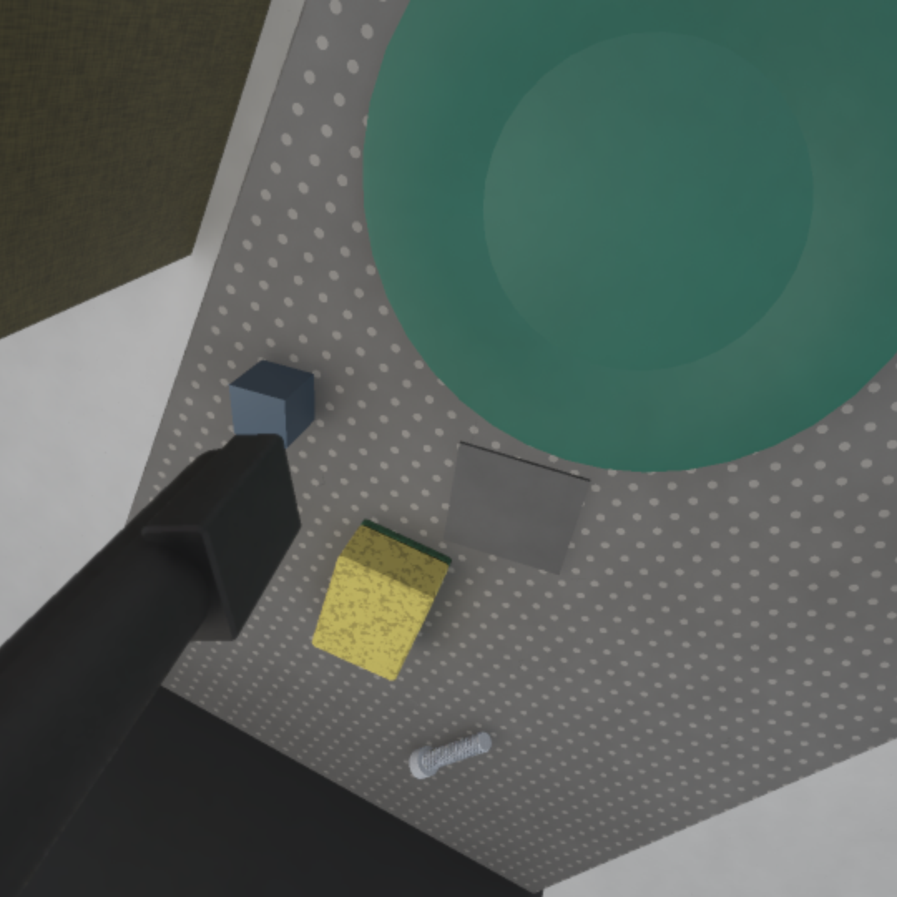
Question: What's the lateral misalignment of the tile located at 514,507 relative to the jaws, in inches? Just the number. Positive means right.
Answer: -0.8

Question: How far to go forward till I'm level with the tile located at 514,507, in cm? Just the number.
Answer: 25.5

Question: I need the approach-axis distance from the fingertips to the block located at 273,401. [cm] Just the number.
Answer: 24.3

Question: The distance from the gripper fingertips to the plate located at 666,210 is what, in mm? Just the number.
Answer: 222

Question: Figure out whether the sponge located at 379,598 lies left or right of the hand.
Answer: left

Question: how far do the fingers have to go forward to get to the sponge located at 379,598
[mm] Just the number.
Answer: 244

